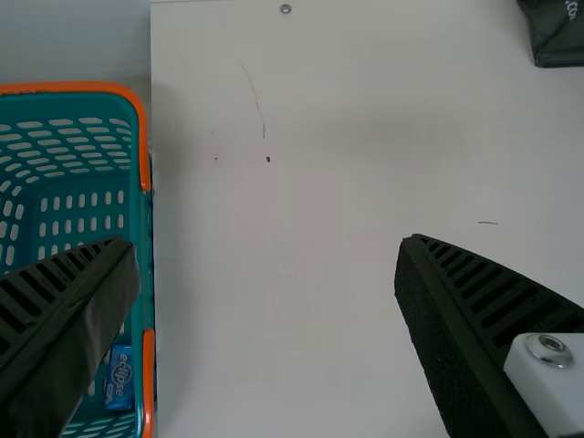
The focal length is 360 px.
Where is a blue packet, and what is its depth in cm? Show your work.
Pixel: (119, 379)
Edges: (119, 344), (119, 410)
Size in the image = 410 - 344 = 66 px
Real size ~ 7.7 cm
Distance = focal length * real size / size in the image = 360 * 7.7 / 66 = 42.0 cm
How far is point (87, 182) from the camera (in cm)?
52.4
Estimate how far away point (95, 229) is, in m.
0.511
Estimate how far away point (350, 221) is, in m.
0.388
